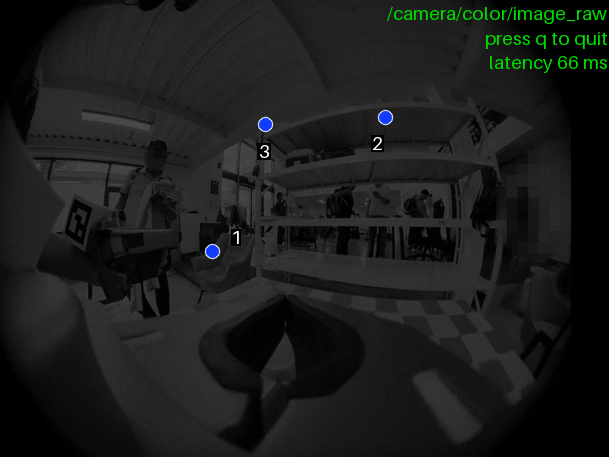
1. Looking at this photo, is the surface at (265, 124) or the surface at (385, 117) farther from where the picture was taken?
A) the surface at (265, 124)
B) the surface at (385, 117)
A
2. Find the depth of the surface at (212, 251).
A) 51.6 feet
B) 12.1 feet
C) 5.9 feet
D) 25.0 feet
C
